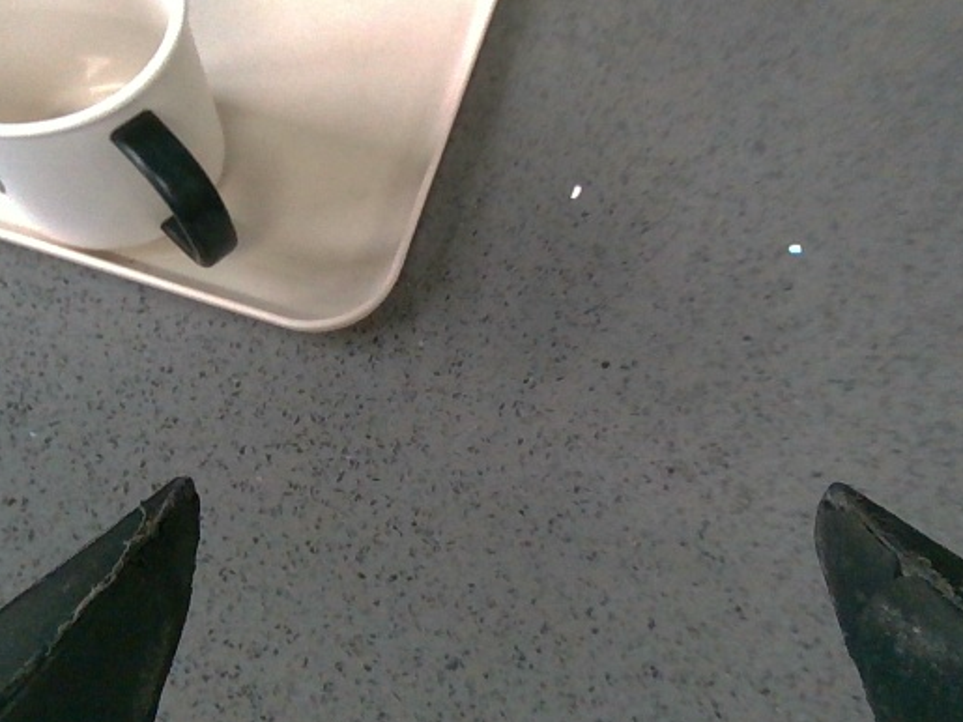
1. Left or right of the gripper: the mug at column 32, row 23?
left
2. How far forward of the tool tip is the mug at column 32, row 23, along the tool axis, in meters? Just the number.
0.210
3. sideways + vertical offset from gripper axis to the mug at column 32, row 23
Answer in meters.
0.158 left; 0.034 up
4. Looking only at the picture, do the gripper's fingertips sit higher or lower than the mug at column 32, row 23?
lower
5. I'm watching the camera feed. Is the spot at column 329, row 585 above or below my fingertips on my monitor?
below
